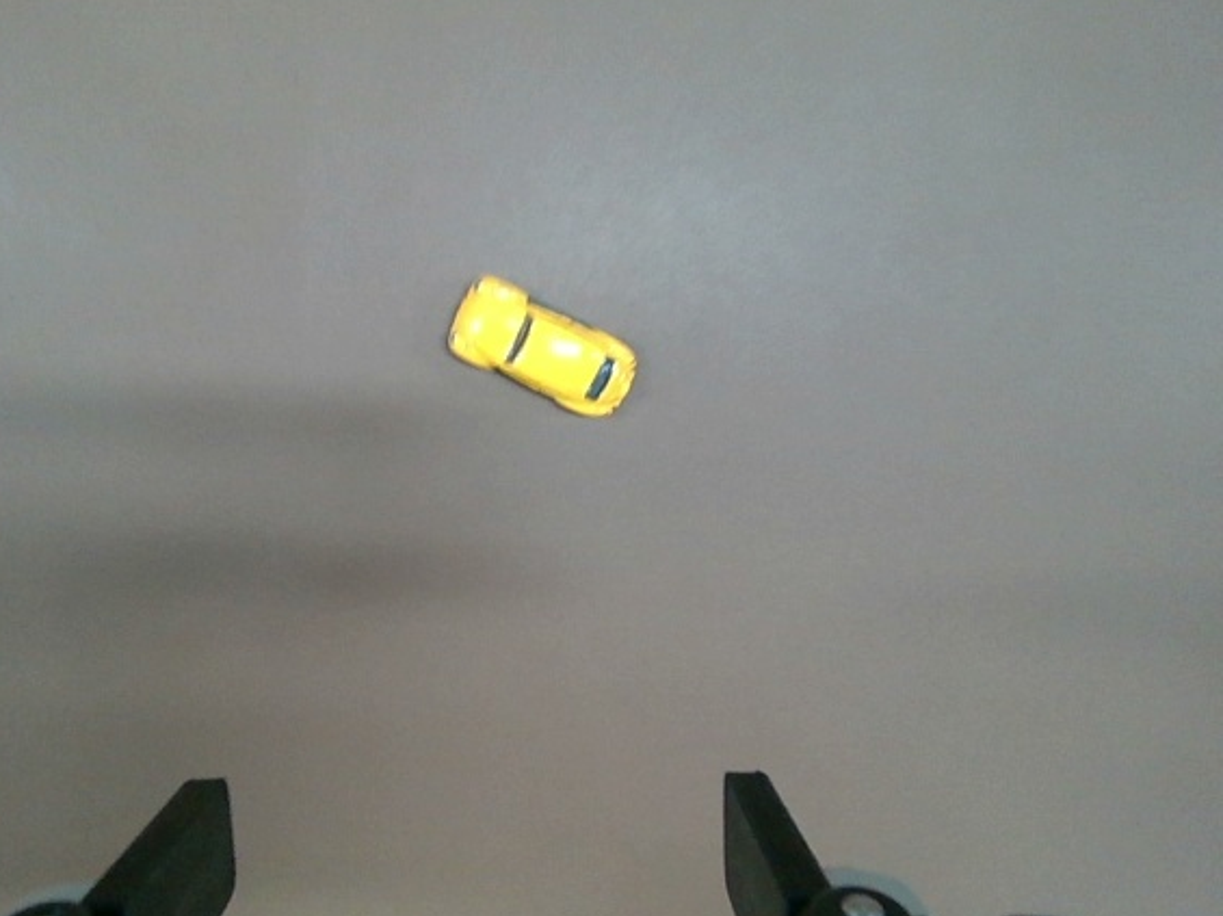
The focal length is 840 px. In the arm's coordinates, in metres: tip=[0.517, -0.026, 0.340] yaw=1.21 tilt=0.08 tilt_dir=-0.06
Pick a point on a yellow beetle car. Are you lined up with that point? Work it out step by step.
Yellow beetle car: at (561, 358)
Going straight down, the gripper lands at: (497, 475)
Gap right in the picture: about 0.036 m
Gap up in the picture: about 0.069 m
Picture right, in the arm's axes = (cos(yaw), sin(yaw)) = (cos(1.21), sin(1.21)) = (0.353, 0.936)
Picture up, in the arm's axes = (-sin(yaw), cos(yaw)) = (-0.936, 0.353)
Move = gap right * picture right + gap up * picture up = 0.036 * (0.353, 0.936) + 0.069 * (-0.936, 0.353) = (-0.052, 0.058) m
Target = tip + move = (0.517, -0.026) + (-0.052, 0.058) = (0.465, 0.032) m
Distance to move = sqrt((-0.052)^2 + 0.058^2) = 0.078 m
Lined up (within 0.02 m)? 0.078 >= 0.02, so no
